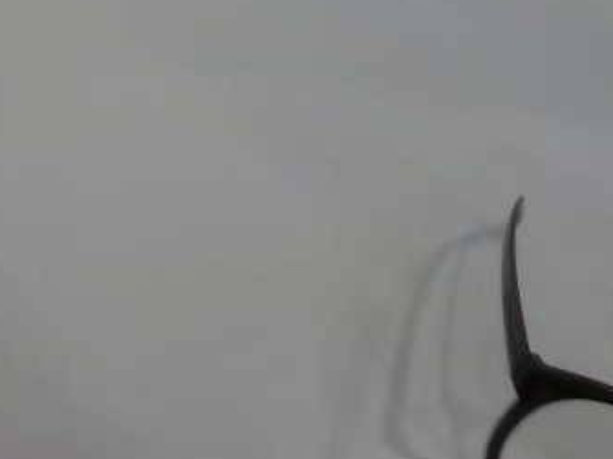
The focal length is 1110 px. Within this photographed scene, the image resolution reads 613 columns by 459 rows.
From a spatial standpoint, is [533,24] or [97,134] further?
[533,24]

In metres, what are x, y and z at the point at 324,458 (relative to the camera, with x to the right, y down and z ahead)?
(0.005, 0.066, 0.318)

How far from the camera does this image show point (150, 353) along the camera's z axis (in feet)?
1.05

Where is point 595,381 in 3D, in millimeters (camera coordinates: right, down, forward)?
(93, 49, 357)

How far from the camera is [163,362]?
31.9cm

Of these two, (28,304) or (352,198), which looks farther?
(352,198)

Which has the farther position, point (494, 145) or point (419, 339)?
point (494, 145)

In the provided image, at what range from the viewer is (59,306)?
31.9cm

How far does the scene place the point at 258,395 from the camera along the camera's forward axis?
0.33 m

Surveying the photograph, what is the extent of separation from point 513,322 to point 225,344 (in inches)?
4.25

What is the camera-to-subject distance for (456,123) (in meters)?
0.49

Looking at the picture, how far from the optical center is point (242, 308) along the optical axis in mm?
350

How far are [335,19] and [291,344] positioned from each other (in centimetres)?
20.9

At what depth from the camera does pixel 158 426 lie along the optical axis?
11.90 inches

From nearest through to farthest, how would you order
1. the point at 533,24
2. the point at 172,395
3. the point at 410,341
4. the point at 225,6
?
the point at 172,395 → the point at 410,341 → the point at 225,6 → the point at 533,24

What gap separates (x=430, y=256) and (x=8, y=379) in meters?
0.17

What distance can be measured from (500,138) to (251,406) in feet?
0.72

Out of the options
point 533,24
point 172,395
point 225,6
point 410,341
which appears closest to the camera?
point 172,395

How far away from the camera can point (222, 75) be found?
439 millimetres

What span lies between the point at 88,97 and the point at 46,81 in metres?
0.01

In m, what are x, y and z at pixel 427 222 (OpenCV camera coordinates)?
(0.046, -0.003, 0.424)

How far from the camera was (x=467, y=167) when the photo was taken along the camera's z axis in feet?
1.52

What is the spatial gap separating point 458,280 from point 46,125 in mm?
154
